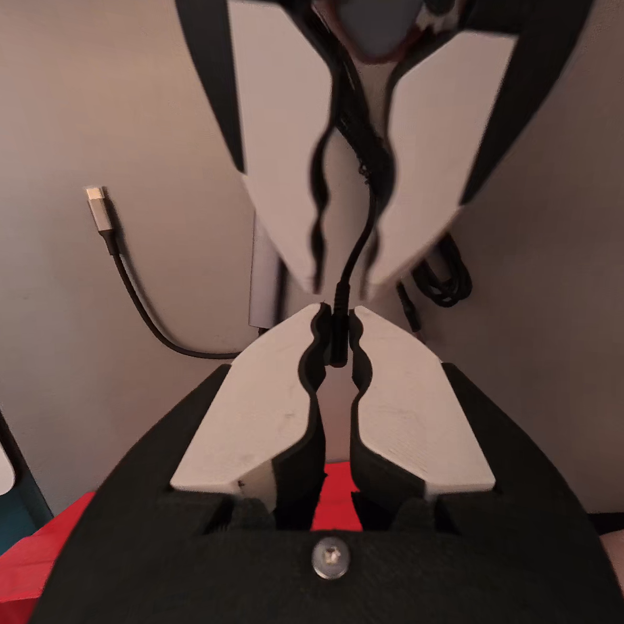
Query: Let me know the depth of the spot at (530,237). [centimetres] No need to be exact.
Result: 20 centimetres
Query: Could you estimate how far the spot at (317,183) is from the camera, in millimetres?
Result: 112 millimetres
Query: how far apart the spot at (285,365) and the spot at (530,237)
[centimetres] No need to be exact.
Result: 19 centimetres
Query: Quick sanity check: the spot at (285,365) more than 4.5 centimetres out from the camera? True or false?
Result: true
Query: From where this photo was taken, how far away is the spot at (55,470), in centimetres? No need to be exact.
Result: 31 centimetres
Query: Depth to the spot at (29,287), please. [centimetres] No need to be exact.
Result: 27 centimetres
